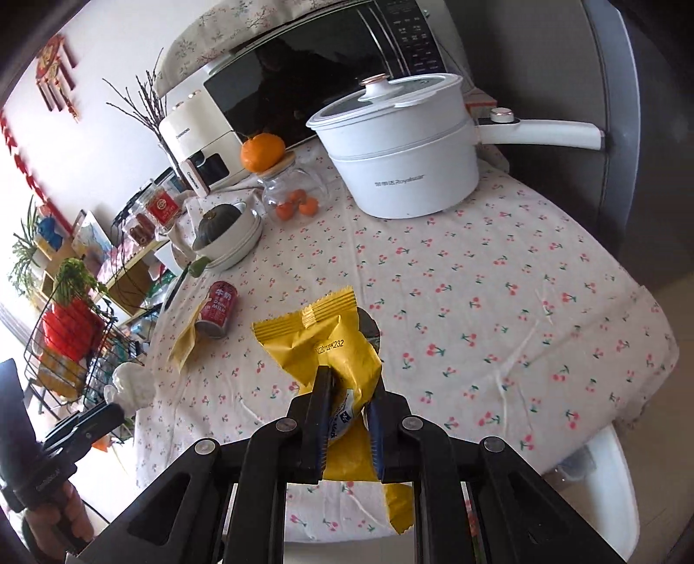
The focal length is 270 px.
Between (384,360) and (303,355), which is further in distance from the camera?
(384,360)

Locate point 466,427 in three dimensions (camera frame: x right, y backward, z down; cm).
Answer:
(9.7, -18.9, 10.1)

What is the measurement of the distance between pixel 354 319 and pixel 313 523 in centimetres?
20.6

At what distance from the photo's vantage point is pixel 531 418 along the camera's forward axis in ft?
0.543

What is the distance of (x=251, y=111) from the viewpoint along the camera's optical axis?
41.0 cm

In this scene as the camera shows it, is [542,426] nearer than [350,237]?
Yes

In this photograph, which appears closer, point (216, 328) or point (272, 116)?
point (216, 328)

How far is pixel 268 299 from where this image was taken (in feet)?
1.312

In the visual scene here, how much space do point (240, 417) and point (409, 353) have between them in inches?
8.37

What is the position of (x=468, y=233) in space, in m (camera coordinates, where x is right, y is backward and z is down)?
(0.155, -0.312, -0.093)

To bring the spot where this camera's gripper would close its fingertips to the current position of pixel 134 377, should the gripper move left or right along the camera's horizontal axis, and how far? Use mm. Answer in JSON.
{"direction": "left", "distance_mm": 192}

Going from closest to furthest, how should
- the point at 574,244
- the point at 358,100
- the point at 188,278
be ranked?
the point at 574,244, the point at 358,100, the point at 188,278

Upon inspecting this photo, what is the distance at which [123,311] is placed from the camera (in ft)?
3.333

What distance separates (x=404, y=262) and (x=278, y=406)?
23.1 cm

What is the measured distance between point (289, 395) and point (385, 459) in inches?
9.16

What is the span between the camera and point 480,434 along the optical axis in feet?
0.589

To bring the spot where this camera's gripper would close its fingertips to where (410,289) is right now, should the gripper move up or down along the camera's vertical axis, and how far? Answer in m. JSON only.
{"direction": "up", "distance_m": 0.055}

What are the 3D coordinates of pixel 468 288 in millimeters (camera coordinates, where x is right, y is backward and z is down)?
(129, -268, -18)

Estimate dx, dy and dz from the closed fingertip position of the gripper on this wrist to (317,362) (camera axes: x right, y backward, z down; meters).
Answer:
(-0.016, 0.007, -0.010)

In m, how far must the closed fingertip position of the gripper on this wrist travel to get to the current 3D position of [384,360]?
0.139

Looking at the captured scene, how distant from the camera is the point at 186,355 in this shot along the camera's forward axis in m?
0.344

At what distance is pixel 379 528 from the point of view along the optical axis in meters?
0.163

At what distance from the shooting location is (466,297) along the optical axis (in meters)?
0.263

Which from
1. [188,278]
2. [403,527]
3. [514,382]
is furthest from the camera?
[188,278]

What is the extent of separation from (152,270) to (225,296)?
0.805 m

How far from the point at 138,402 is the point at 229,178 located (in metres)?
0.621

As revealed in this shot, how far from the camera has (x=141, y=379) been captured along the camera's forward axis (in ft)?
0.584
